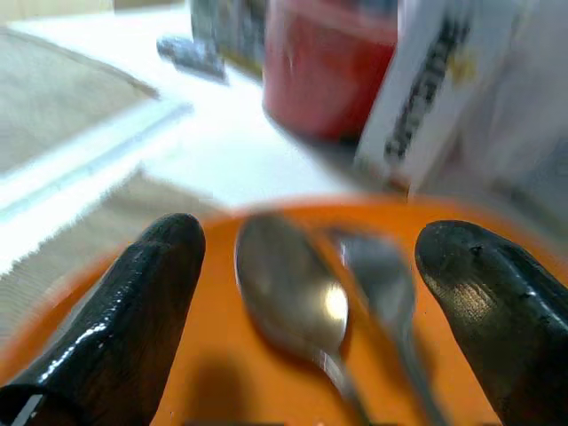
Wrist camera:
Question: So how far is pixel <254, 399> from the spoon at <289, 292>?
Answer: Approx. 37 millimeters

Question: Please identify which of the spoon at <289, 292> and pixel <488, 82> is nearest the camera.
Answer: The spoon at <289, 292>

Question: Which of pixel <544, 337> and pixel <249, 361> is the camera farther from?
Answer: Pixel <249, 361>

Question: Estimate depth: pixel <489, 247>.
Answer: Approx. 76 millimeters

Question: Let me know the depth of pixel <322, 168>.
Answer: Approx. 227 millimeters

Question: Report the depth value at pixel <254, 399>.
Answer: Approx. 101 millimeters

Question: Estimate the distance between the camera and pixel <495, 212>.
Answer: Approx. 231 millimeters

